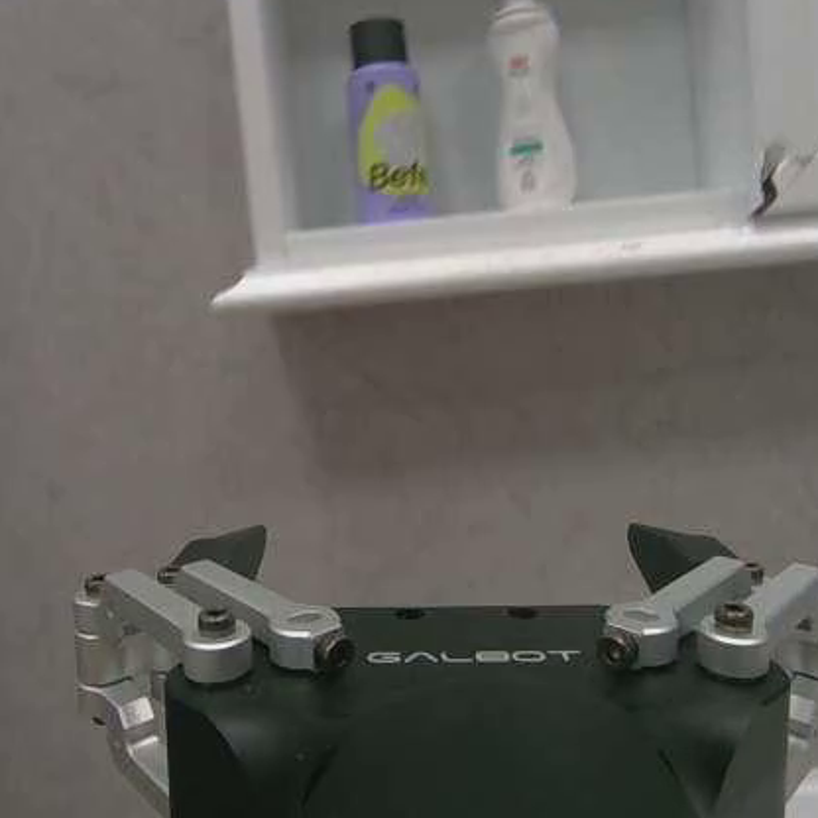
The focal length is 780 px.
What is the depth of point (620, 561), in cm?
53.6
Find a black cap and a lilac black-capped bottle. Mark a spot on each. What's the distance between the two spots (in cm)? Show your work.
Black cap: at (376, 36), depth ≈ 44.5 cm
Lilac black-capped bottle: at (386, 107), depth ≈ 44.2 cm
Difference across the image ≈ 4.2 cm
Depth difference = 44.5 - 44.2 = 0.3 cm
Distance = sqrt(difference across the image^2 + depth difference^2) = sqrt(4.2^2 + 0.3^2) = 4.2 cm
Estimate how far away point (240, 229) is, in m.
0.53
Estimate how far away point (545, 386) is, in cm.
52.5
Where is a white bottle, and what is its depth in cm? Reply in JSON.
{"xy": [537, 154], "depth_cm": 44.8}
